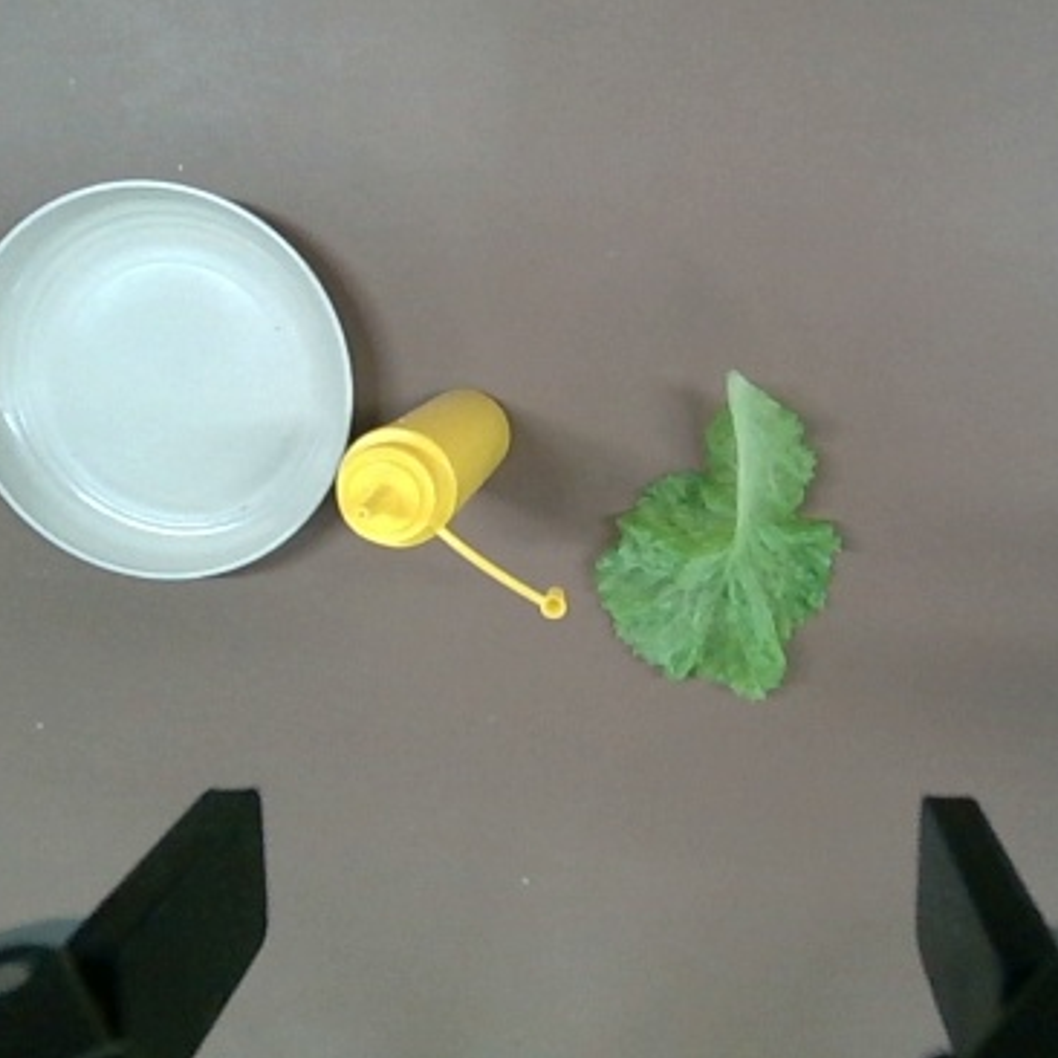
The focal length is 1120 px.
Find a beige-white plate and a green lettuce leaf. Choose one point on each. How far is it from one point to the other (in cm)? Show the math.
Beige-white plate: at (154, 377), depth: about 56.9 cm
Green lettuce leaf: at (727, 556), depth: about 55.8 cm
Offset in the image plane: about 30.5 cm
Depth offset = 56.9 - 55.8 = 1.1 cm
Distance = sqrt(offset in the image plane^2 + depth offset^2) = sqrt(30.5^2 + 1.1^2) = 30.5 cm
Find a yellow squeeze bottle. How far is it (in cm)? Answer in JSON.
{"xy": [423, 469], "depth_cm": 42.6}
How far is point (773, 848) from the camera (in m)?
0.61
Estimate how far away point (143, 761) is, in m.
0.61
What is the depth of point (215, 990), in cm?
13.4
